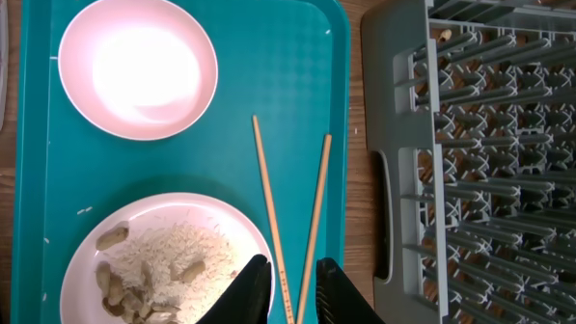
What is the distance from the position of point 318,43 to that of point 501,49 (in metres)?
0.232

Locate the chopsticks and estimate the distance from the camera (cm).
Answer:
(271, 208), 33.6 cm

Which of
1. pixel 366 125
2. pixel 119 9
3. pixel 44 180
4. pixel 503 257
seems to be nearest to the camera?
pixel 119 9

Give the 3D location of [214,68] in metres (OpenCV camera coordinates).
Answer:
(-0.064, -0.082, 0.276)

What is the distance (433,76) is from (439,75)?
0.372 feet

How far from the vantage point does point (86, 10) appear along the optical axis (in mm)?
243

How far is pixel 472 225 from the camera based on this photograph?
378mm

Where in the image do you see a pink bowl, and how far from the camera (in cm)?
(137, 65), 28.8 cm

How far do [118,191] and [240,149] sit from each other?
0.122 m

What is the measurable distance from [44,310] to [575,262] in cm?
58.9

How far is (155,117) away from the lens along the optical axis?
0.296m

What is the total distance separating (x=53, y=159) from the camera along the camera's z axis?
0.280 metres

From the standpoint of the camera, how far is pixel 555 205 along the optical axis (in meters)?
0.451

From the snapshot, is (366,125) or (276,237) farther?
(366,125)

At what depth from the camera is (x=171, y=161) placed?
309 millimetres

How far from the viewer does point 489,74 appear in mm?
413

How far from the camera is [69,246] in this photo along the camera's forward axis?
0.934ft

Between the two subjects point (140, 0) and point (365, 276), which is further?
point (365, 276)

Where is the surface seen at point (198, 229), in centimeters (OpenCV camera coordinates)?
(-8.8, 6.7, 31.1)

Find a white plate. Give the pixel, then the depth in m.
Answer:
(169, 208), 0.304 m
